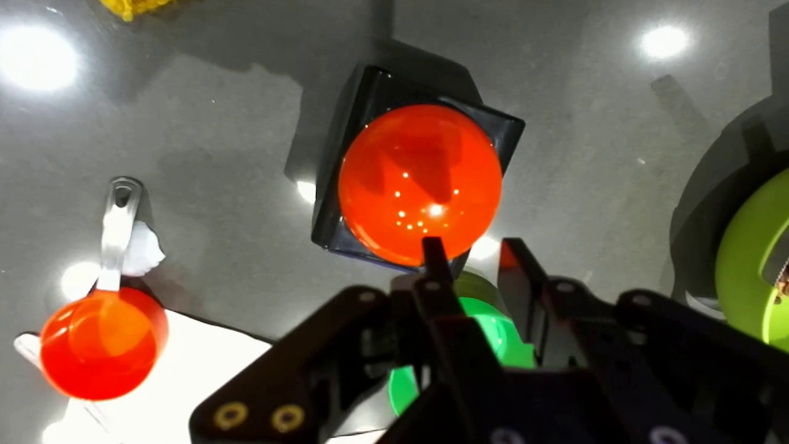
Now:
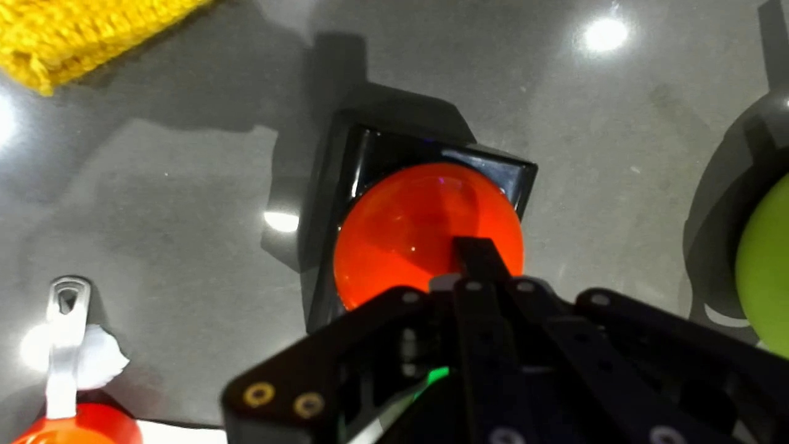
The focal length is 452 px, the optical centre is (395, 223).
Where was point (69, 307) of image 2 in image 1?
[123, 202]
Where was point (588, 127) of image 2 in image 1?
[590, 107]
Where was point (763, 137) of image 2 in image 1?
[761, 138]
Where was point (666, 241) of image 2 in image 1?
[653, 224]
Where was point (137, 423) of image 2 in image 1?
[165, 311]
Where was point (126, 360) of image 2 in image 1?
[162, 255]
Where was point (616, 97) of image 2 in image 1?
[619, 82]
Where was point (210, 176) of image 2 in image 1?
[249, 107]
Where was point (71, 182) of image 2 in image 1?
[136, 98]
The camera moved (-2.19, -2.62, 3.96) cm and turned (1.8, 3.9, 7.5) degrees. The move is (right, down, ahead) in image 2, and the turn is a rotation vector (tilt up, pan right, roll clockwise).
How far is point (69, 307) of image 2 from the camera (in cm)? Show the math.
Match in image 1: (123, 202)
Lens distortion: small
Corrected for the turn = (123, 202) rotated by (-1.8, -3.9, -7.5) degrees = (80, 255)
Shift in y = 255 - 307 = -52 px
Pixels from centre = 255 - 223 = 32 px
Depth = (focal length · move down - pixels from centre · move ahead) / shift = (452 · (-2.62) - 32 · 3.96) / (-52) = (-1184.24 - 126.72) / (-52) = -1310.96 / (-52) = 25.2 cm
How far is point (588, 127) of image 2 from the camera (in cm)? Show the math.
Match in image 1: (590, 107)
Lens distortion: small
Corrected for the turn = (590, 107) rotated by (-1.8, -3.9, -7.5) degrees = (538, 103)
Shift in x = 538 - 588 = -50 px
Pixels from centre = 538 - 395 = 143 px
Depth = (focal length · move right - pixels from centre · move ahead) / shift = (452 · (-2.19) - 143 · 3.96) / (-50) = (-989.88 - 566.28) / (-50) = -1556.16 / (-50) = 31.1 cm
